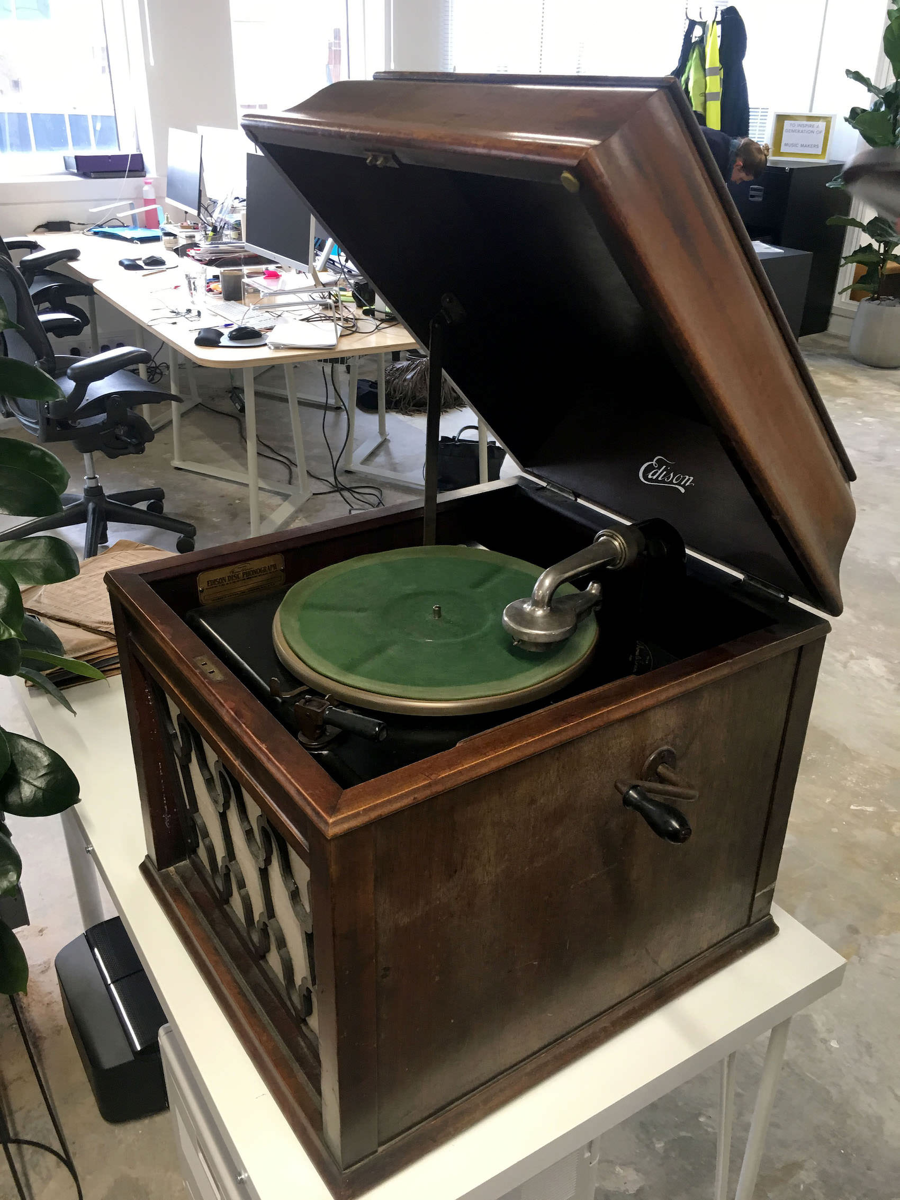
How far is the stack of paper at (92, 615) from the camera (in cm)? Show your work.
Edges: (42, 623), (175, 555)
Physical size ≈ 24.5 cm
Apparent size = √((175 - 42)² + (623 - 555)²) = 149 px
Focal length ≈ 920 px
Distance from the camera = focal length · physical size / apparent size = 920 · 24.5 / 149 = 151.3 cm
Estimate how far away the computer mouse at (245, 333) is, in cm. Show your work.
Edges: (227, 334), (262, 334)
Physical size ≈ 11.7 cm
Apparent size = 262 - 227 = 35 px
Distance from the camera = focal length · physical size / apparent size = 920 · 11.7 / 35 = 307.5 cm
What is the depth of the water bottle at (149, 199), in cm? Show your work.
Edges: (148, 176), (152, 229)
Physical size ≈ 28.2 cm
Apparent size = √((152 - 148)² + (229 - 176)²) = 53 px
Distance from the camera = focal length · physical size / apparent size = 920 · 28.2 / 53 = 489.5 cm
